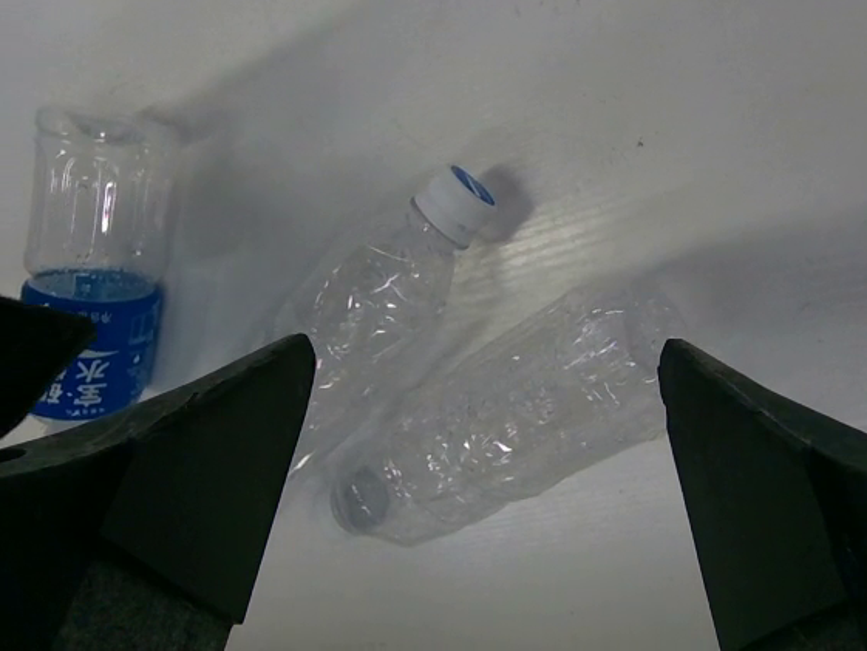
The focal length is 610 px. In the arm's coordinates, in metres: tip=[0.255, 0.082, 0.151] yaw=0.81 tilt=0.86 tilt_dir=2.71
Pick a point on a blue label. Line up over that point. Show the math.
Blue label: pixel (107, 379)
Where the gripper would land: (602, 298)
Offset right in the image ≈ -0.251 m
Offset up in the image ≈ -0.048 m
Image right, in the arm's axes = (cos(yaw), sin(yaw)) = (cos(0.81), sin(0.81)) = (0.689, 0.724)
Image up, in the arm's axes = (-sin(yaw), cos(yaw)) = (-0.724, 0.689)
Move = offset right × image right + offset up × image up = -0.251 × (0.689, 0.724) + (-0.048) × (-0.724, 0.689) = (-0.138, -0.215) m
New position = tip + move = (0.255, 0.082) + (-0.138, -0.215) = (0.117, -0.133) m
Distance to move = √((-0.138)² + (-0.215)²) = 0.255 m
Already lined up (within 0.02 m)? 0.255 ≥ 0.02, so no
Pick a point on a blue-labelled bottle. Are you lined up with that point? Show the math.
Blue-labelled bottle: pixel (96, 252)
Where the gripper would land: (602, 298)
Offset right in the image ≈ -0.261 m
Offset up in the image ≈ 0.019 m
Image right, in the arm's axes = (cos(yaw), sin(yaw)) = (cos(0.81), sin(0.81)) = (0.689, 0.724)
Image up, in the arm's axes = (-sin(yaw), cos(yaw)) = (-0.724, 0.689)
Move = offset right × image right + offset up × image up = -0.261 × (0.689, 0.724) + 0.019 × (-0.724, 0.689) = (-0.194, -0.176) m
New position = tip + move = (0.255, 0.082) + (-0.194, -0.176) = (0.061, -0.094) m
Distance to move = √((-0.194)² + (-0.176)²) = 0.262 m
Lined up (within 0.02 m)? 0.262 ≥ 0.02, so no
